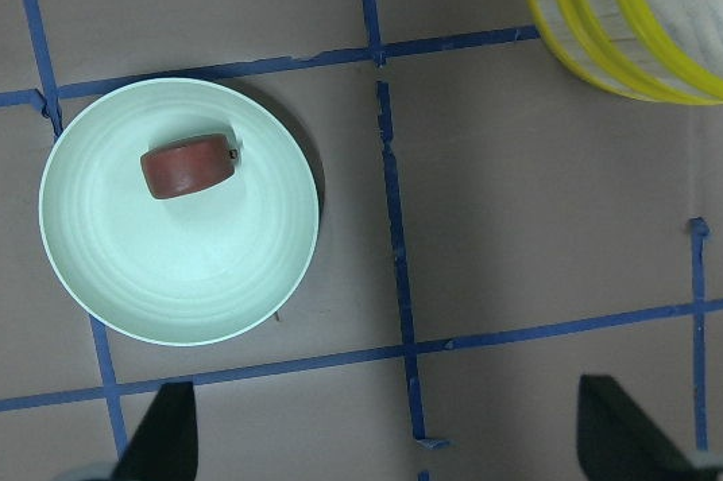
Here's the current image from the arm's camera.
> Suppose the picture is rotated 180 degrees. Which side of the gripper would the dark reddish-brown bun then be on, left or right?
Right
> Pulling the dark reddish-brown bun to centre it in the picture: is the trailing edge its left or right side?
Left
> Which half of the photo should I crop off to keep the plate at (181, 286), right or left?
Right
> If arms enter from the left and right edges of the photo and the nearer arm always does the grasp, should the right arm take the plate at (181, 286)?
No
